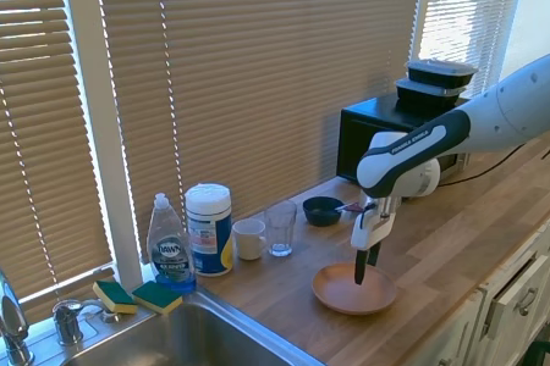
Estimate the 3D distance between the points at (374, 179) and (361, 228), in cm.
14.1
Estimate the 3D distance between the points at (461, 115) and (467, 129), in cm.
2.7
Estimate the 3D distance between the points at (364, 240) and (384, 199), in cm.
10.5
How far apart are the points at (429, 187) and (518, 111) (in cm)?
26.5
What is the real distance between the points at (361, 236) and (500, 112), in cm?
37.4
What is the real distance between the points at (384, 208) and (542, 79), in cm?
42.1
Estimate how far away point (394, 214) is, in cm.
119.4
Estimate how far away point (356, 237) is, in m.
1.067
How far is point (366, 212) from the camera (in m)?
1.062
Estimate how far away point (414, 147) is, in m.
0.880
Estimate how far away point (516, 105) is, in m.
0.754
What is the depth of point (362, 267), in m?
1.123
